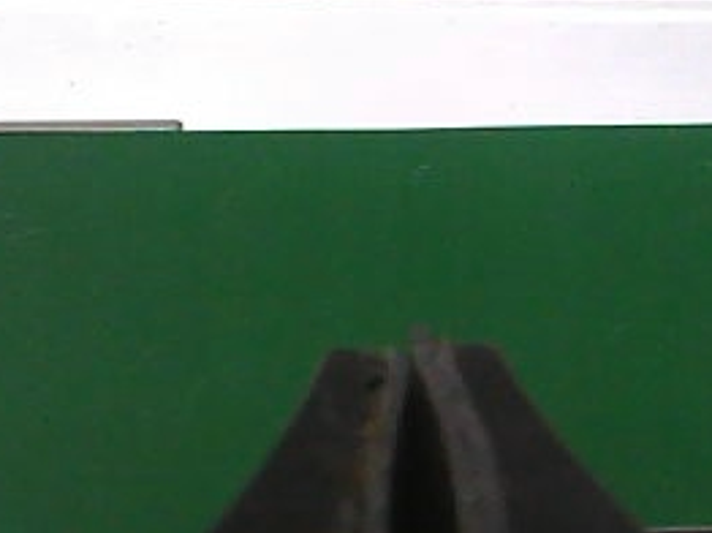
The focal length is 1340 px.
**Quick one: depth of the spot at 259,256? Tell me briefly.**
Roughly 38.2 centimeters from the viewpoint.

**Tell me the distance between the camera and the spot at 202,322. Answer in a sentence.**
I'd estimate 36.3 centimeters.

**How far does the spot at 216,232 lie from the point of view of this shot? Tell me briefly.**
Maybe 38.8 centimeters.

